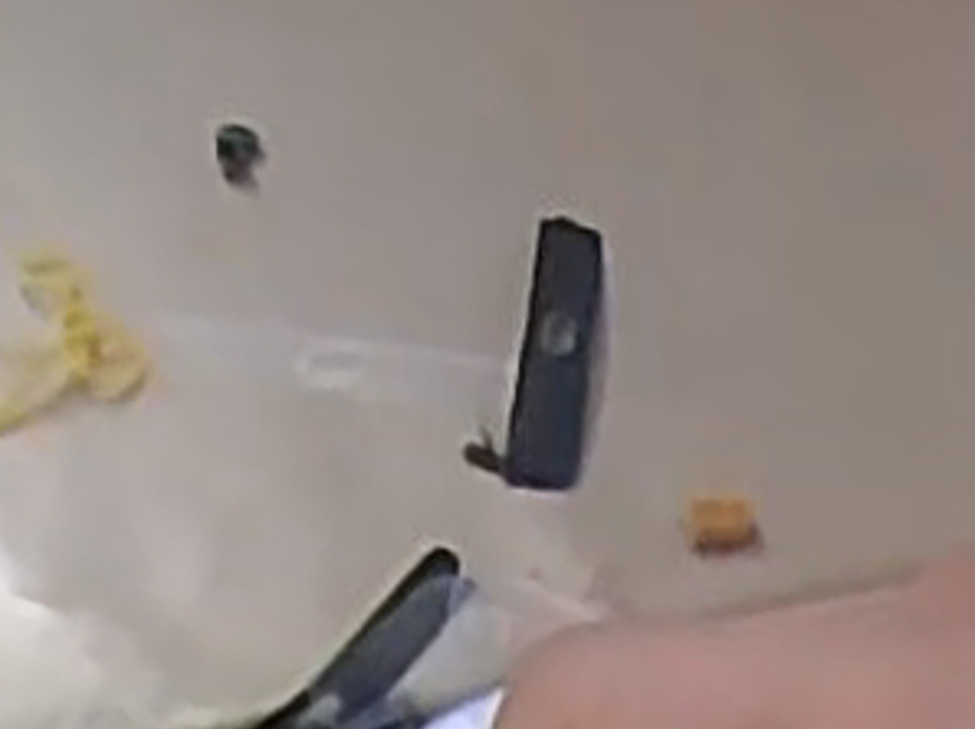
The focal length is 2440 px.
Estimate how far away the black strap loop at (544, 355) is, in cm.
35.4
